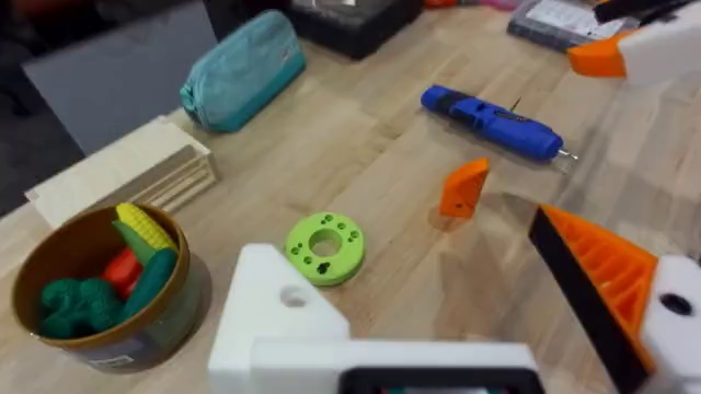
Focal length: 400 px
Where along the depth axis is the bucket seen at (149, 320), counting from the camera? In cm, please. about 32.6 cm
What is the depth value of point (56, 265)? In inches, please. about 14.6 in
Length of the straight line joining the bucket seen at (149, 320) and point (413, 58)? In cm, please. about 59.0 cm
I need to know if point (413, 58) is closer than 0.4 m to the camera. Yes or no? no
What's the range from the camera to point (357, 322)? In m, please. about 0.408 m
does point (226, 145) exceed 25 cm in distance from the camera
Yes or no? yes
